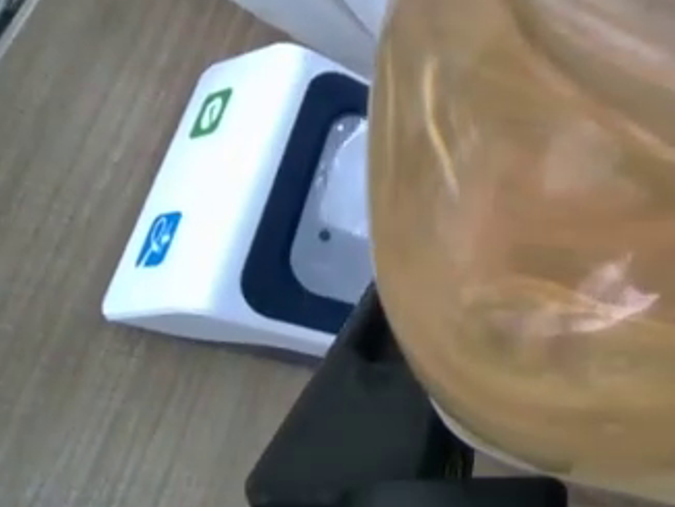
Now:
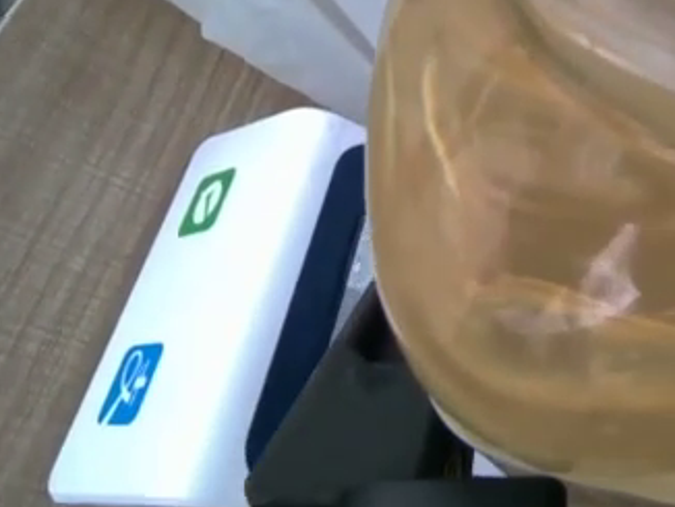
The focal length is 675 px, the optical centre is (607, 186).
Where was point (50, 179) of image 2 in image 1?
[93, 92]
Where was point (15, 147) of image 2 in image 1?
[67, 67]
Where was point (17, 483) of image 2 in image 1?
[80, 307]
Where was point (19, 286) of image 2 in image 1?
[75, 169]
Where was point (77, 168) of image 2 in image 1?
[112, 85]
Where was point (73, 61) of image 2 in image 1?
[107, 2]
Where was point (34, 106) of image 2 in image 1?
[79, 36]
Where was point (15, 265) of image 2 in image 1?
[71, 154]
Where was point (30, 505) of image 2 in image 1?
[89, 323]
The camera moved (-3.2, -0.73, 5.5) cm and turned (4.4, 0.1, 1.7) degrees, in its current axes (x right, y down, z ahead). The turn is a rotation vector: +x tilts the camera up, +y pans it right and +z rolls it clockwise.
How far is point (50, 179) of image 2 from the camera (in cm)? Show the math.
Match in image 1: (93, 92)
Lens distortion: too large to triangulate
Depth ≈ 16.2 cm
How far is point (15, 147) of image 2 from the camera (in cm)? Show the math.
Match in image 1: (67, 67)
Lens distortion: too large to triangulate
Depth ≈ 15.7 cm
